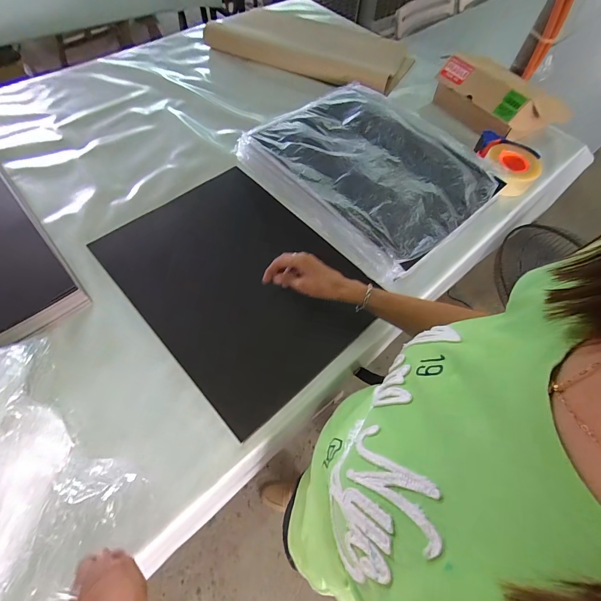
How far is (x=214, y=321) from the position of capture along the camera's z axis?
24.24 inches

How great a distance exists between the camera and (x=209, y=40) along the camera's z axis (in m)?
1.103

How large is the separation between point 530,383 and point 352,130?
803mm

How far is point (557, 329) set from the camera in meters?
0.206

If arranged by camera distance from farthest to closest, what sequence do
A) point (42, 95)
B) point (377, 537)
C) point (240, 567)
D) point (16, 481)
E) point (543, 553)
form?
point (240, 567) → point (42, 95) → point (16, 481) → point (377, 537) → point (543, 553)

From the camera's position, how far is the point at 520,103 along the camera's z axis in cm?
82.3

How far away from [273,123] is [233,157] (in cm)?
13.8

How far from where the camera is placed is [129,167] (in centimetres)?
90.3

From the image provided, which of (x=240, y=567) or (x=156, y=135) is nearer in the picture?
(x=156, y=135)

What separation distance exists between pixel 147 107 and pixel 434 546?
1229 millimetres

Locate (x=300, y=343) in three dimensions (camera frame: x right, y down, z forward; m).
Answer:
(0.000, 0.086, 0.640)

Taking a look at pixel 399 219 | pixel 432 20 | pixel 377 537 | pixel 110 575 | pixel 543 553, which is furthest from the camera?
pixel 432 20

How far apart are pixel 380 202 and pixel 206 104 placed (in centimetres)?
62.0

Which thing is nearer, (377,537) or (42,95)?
(377,537)

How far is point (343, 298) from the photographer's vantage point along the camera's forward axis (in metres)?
0.491

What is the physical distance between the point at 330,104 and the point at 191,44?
2.408 feet

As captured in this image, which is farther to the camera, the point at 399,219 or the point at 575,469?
the point at 399,219

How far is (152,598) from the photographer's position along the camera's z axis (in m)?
1.054

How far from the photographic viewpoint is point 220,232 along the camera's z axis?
0.779m

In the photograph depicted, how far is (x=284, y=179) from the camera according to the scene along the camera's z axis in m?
0.743

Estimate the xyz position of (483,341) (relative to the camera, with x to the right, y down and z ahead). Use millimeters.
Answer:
(145, 33, 255)

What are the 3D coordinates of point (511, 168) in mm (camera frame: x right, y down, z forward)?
(530, -332, 805)

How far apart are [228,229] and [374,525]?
0.686 meters
